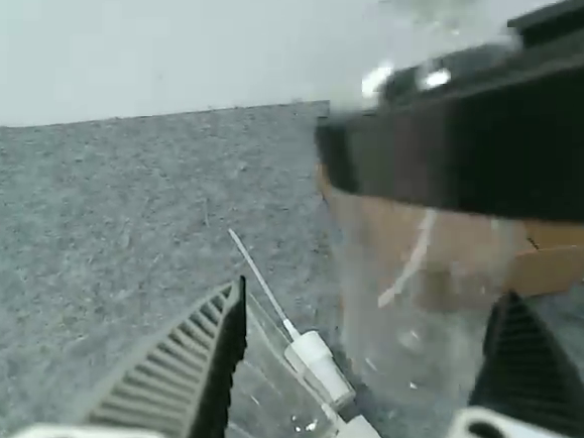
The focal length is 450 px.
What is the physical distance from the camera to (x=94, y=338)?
280mm

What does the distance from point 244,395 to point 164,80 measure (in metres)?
0.33

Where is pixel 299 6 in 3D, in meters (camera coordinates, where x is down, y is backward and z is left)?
(-0.214, -0.458, -0.007)

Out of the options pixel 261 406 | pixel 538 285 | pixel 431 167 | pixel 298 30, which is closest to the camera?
pixel 431 167

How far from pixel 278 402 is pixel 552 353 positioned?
194mm

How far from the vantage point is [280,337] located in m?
0.29

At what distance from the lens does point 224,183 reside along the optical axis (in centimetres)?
40.3

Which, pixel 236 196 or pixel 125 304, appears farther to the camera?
pixel 236 196

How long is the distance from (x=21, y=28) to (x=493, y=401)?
1.520ft

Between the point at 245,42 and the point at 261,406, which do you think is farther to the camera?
the point at 245,42

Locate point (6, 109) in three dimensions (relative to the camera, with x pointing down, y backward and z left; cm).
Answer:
(-10.5, -43.9, 27.3)

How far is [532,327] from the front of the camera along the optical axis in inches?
3.85

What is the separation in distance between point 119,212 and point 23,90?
177 mm

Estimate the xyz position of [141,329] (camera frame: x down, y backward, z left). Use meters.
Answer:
(0.069, -0.287, 0.094)

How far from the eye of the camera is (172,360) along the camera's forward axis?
0.299 feet

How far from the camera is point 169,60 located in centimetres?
45.5

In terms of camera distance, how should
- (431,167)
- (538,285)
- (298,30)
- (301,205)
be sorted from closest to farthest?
(431,167)
(538,285)
(301,205)
(298,30)

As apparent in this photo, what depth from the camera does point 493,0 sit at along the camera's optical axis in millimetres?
519

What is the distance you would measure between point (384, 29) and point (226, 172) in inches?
9.77

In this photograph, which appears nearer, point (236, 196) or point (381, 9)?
point (236, 196)

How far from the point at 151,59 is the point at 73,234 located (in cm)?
20.0

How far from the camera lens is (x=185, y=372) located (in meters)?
0.09

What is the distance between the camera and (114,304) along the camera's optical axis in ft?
0.98
